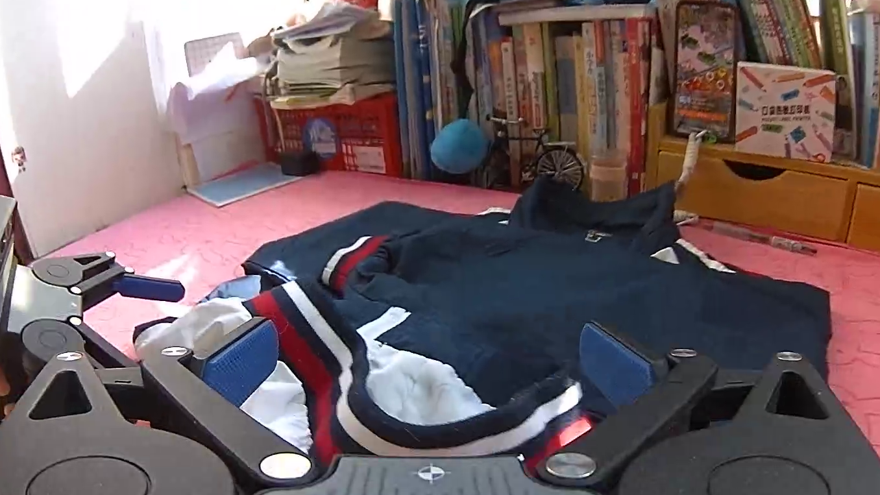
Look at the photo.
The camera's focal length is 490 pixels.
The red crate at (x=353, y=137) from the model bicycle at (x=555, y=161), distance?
The vector from the red crate at (x=353, y=137) to the model bicycle at (x=555, y=161) has a length of 34.2 cm.

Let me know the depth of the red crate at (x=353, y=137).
In this image, the depth of the red crate at (x=353, y=137) is roughly 79.8 cm.

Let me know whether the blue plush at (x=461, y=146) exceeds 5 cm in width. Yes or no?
Yes.

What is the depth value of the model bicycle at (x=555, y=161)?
Along the camera's viewing axis, the model bicycle at (x=555, y=161) is 63.0 cm out.

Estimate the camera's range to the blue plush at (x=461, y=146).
The blue plush at (x=461, y=146) appears at a camera distance of 65.3 cm.

